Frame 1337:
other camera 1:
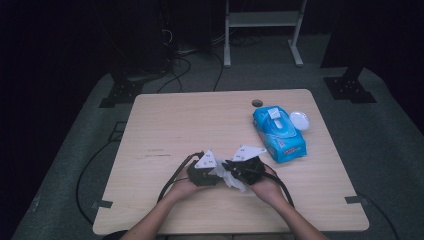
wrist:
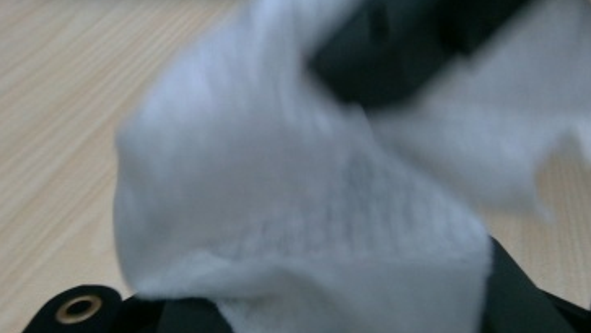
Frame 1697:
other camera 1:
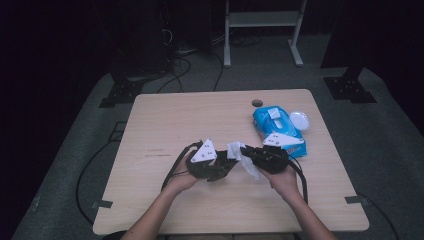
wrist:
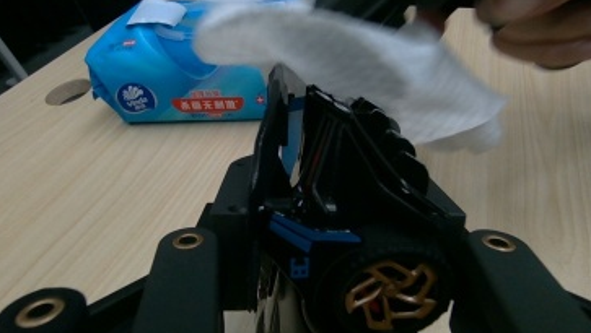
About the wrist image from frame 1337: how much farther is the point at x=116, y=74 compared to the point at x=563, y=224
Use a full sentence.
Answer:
Compared with the point at x=563, y=224, the point at x=116, y=74 is farther from the lens by 0.054 m.
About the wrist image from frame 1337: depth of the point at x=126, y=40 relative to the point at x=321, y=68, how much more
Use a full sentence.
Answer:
Relative to the point at x=321, y=68, the point at x=126, y=40 is further back by 0.159 m.
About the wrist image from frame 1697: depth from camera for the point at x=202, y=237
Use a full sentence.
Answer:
Relative to the camera, the point at x=202, y=237 sits at a depth of 0.071 m.
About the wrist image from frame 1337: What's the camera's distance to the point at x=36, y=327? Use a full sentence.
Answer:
The range from the camera to the point at x=36, y=327 is 0.057 m.
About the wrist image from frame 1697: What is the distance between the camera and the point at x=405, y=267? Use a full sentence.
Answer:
Measured from the camera, the point at x=405, y=267 is 0.070 m away.
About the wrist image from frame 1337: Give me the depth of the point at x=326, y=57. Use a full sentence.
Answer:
In camera coordinates, the point at x=326, y=57 has a depth of 0.044 m.
